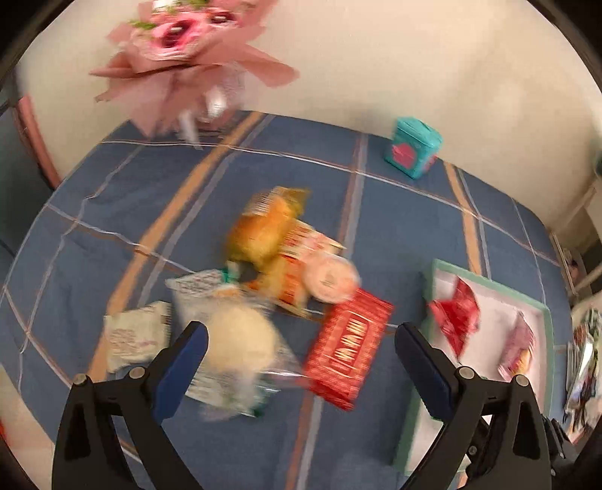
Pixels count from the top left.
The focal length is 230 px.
**Question:** What's the distance from my viewpoint to the spot at (x=405, y=120)?
A: 57.2 cm
B: 30.8 cm
**Answer:** B: 30.8 cm

**Question:** Which one is closer up, the spot at (x=425, y=371) or the spot at (x=257, y=333)?
A: the spot at (x=425, y=371)
B: the spot at (x=257, y=333)
**Answer:** A: the spot at (x=425, y=371)

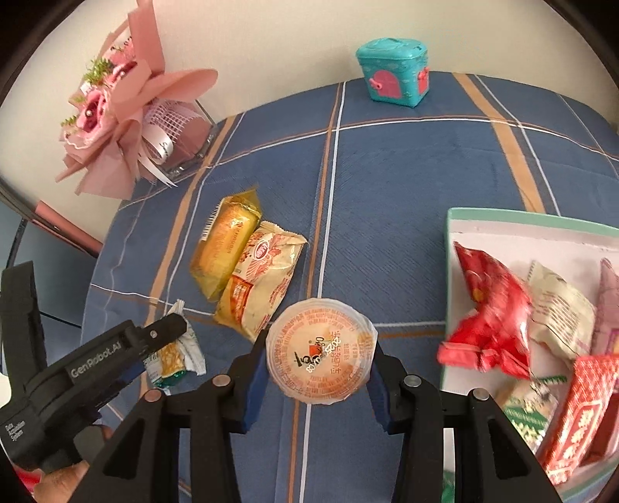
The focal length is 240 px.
**Question:** What's the distance from my viewpoint to the spot at (x=132, y=296)?
A: 54.9 cm
B: 29.2 cm
C: 103.3 cm
D: 194.3 cm
**Answer:** B: 29.2 cm

**Question:** Which one is closer up, the spot at (x=389, y=369) or the spot at (x=312, y=163)?
A: the spot at (x=389, y=369)
B: the spot at (x=312, y=163)
**Answer:** A: the spot at (x=389, y=369)

